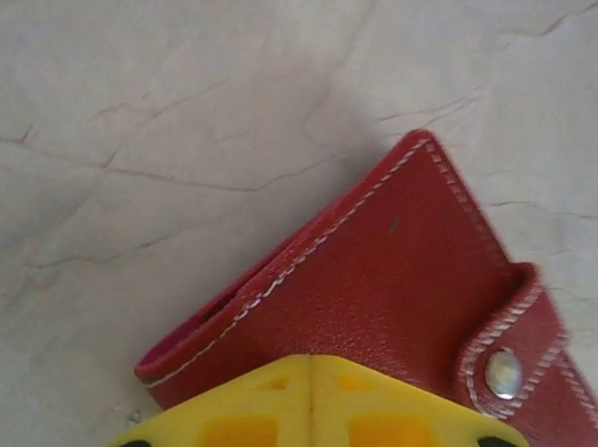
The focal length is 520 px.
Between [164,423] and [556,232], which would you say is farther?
[556,232]

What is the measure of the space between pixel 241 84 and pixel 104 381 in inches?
2.55

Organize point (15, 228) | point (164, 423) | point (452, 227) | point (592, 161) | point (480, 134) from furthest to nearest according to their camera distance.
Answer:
point (592, 161), point (480, 134), point (452, 227), point (15, 228), point (164, 423)

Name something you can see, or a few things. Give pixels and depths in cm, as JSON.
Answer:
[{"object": "small red leather-like card holder", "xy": [388, 293], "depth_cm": 10.9}]

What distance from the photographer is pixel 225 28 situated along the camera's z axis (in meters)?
0.109

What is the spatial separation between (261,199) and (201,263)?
19mm

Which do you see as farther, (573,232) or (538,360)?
(573,232)

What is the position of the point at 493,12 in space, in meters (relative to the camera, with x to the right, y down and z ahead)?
(0.056, -0.061, 0.145)

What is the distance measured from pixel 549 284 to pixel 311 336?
8.9cm

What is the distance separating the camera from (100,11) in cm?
9.8

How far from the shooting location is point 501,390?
11.5 centimetres

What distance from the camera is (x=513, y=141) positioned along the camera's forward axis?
0.483 ft

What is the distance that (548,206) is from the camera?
0.503 ft

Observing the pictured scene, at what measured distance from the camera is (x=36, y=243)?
0.307 feet

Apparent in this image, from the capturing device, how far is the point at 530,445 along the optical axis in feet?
0.400

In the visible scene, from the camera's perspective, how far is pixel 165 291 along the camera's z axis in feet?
0.340

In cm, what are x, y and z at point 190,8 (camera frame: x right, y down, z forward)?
(-2.3, -4.5, 10.6)

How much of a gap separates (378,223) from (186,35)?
0.182 feet
